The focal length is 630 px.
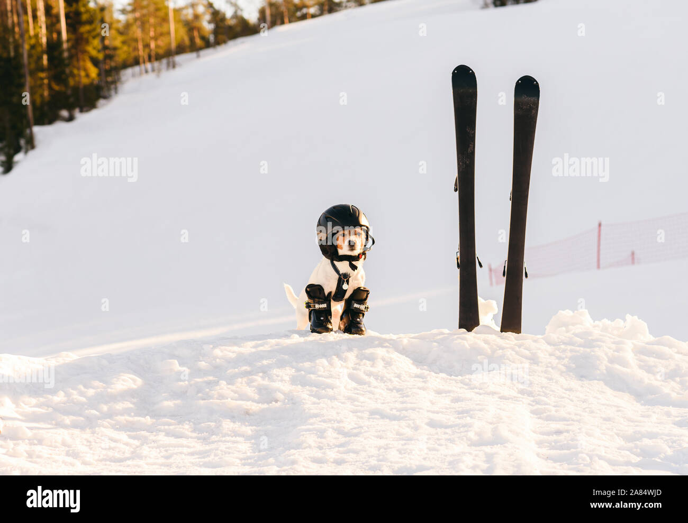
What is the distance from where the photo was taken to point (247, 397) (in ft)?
14.0

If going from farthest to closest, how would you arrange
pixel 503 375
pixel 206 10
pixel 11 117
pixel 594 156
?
1. pixel 206 10
2. pixel 11 117
3. pixel 594 156
4. pixel 503 375

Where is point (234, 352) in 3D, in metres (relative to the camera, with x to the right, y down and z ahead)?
(-0.85, 0.71, 4.91)

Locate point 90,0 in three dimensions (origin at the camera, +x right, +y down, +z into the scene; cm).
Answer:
(-1403, -1442, 3503)

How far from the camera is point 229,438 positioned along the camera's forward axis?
3.83 m

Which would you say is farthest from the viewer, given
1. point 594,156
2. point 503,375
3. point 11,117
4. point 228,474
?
point 11,117

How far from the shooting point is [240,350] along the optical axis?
4965 mm

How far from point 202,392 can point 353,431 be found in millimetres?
1180

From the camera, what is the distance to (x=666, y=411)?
161 inches

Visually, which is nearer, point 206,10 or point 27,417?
point 27,417

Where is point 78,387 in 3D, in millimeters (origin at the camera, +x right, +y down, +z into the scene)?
(-1788, 852, 4270)

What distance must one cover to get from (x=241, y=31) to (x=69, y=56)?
23.6 m

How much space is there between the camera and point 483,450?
11.1ft

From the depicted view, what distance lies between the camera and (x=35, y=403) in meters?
4.11

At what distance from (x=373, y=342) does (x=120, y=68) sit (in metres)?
44.1

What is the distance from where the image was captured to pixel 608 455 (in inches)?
132

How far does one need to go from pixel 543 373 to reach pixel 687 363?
109cm

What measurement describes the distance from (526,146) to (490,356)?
5.99 ft

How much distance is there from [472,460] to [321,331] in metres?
2.43

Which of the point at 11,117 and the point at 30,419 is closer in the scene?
the point at 30,419

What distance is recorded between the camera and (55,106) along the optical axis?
29.0m

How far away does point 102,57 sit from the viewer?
112 feet

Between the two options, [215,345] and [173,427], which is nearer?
[173,427]
